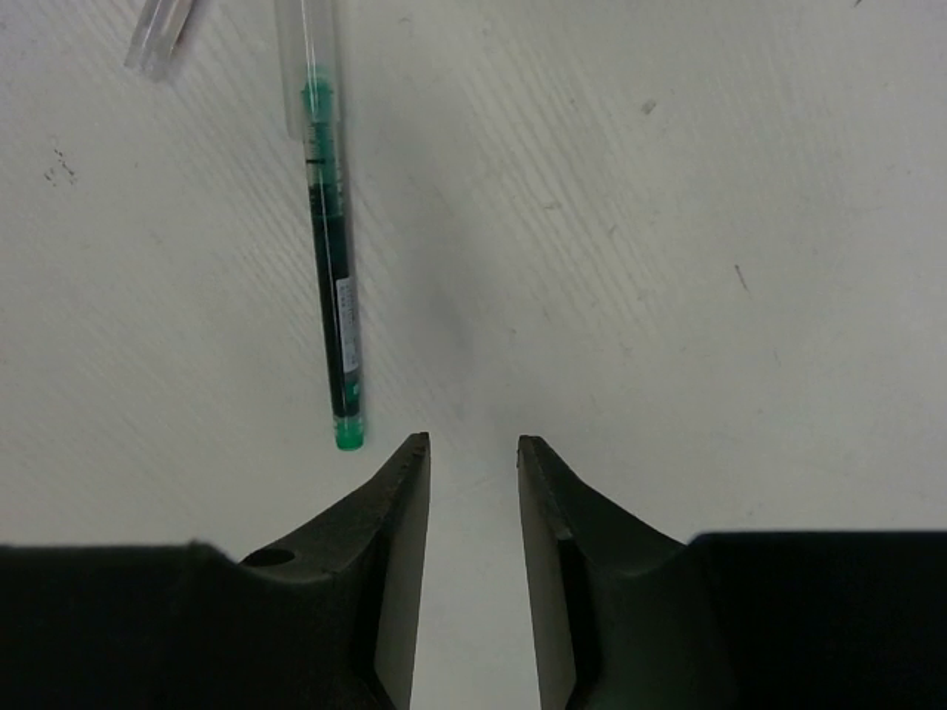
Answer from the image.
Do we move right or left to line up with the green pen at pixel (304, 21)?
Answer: left
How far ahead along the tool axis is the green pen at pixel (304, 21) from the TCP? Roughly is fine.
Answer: 3 in
